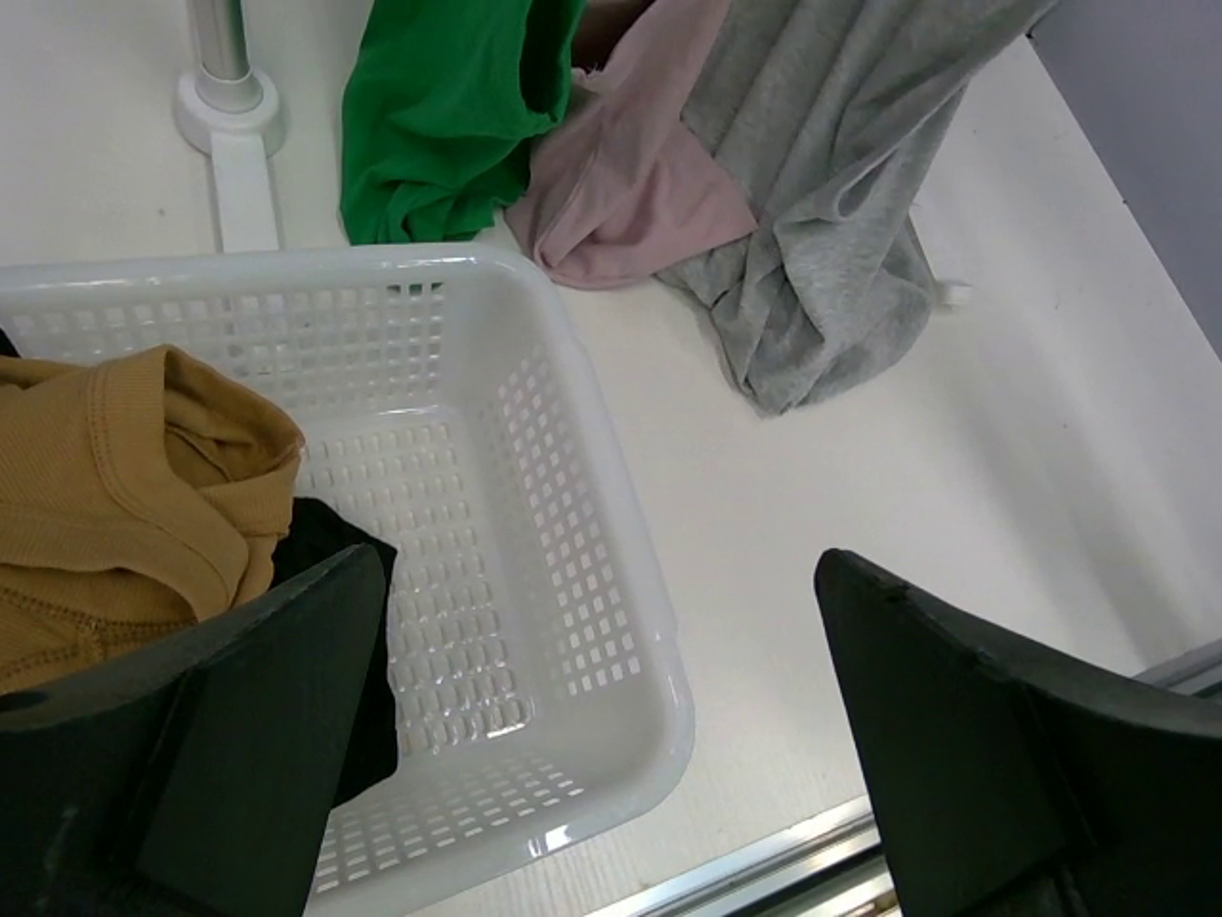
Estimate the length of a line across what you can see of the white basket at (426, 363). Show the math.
Real size ≈ 27.0 cm
Edge pixels: (249, 255), (562, 847)
Size in the image = √((562 − 249)² + (847 − 255)²) = 670 px
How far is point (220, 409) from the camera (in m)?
0.32
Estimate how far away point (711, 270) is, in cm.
50.1
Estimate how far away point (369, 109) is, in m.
0.46
